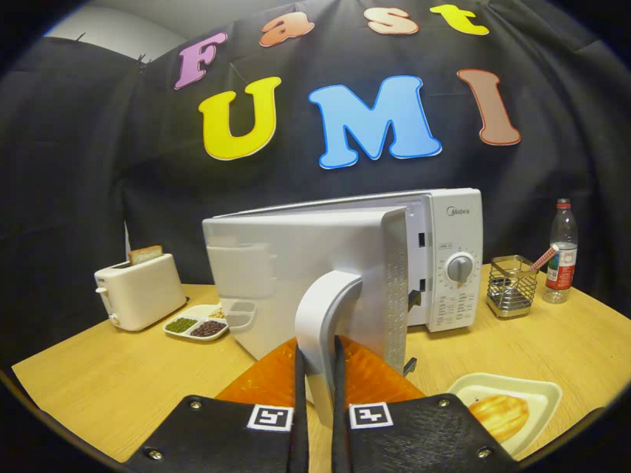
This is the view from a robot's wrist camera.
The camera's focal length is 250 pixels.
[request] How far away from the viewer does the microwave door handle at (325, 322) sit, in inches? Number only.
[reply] 4.4
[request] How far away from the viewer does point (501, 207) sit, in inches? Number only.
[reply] 21.7
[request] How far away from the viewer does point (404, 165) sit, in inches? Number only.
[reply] 24.1
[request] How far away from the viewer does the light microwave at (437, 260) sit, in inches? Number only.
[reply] 11.9
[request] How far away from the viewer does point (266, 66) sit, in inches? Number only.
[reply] 26.4
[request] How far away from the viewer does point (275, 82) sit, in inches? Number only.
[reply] 26.3
